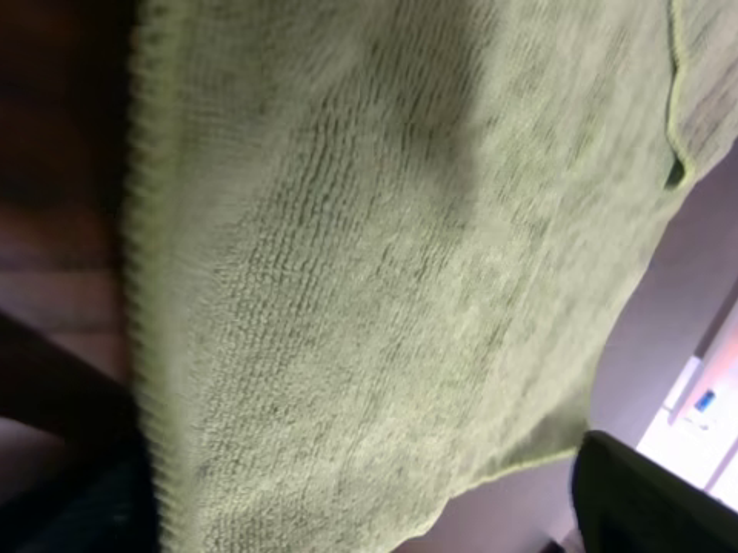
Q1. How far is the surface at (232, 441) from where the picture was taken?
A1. 10.7 cm or so.

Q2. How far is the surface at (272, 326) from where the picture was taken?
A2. 10.2 cm or so.

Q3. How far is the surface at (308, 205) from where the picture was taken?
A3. 9.4 cm or so.

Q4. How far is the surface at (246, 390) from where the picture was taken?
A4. 10.4 cm or so.

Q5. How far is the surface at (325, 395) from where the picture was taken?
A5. 12.4 cm or so.

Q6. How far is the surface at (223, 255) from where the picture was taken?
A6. 8.6 cm or so.

